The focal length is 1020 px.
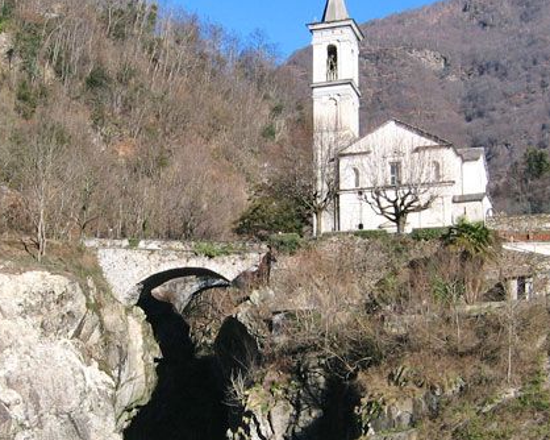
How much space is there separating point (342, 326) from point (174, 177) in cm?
2200

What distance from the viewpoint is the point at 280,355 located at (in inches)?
1641

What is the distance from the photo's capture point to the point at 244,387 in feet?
138

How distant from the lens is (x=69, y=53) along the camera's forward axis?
244 feet

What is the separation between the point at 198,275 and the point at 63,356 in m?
10.3

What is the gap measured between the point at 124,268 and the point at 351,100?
2193 centimetres

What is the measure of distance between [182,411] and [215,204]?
11797 mm

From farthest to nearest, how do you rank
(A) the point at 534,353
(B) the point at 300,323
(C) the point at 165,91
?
(C) the point at 165,91
(B) the point at 300,323
(A) the point at 534,353

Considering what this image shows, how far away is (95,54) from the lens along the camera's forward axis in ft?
249

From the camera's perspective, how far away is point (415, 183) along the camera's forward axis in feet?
180

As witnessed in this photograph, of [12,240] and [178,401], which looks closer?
[12,240]

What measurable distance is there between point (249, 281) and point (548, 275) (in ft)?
43.7

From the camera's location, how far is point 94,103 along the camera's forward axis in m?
70.3

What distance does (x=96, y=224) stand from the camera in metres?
52.6

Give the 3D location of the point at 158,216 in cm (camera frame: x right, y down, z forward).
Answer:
(-626, -17, 5485)

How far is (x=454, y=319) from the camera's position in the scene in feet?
121

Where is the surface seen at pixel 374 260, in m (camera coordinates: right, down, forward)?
(4.58, 1.86, 47.29)

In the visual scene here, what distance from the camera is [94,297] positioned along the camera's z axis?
4455 centimetres

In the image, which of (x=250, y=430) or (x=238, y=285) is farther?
(x=238, y=285)

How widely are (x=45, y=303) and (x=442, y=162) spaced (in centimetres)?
2507

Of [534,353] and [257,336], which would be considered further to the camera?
[257,336]

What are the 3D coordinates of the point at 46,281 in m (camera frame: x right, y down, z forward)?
(-9.35, 2.51, 41.67)

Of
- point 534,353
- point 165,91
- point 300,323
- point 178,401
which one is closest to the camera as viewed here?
point 534,353
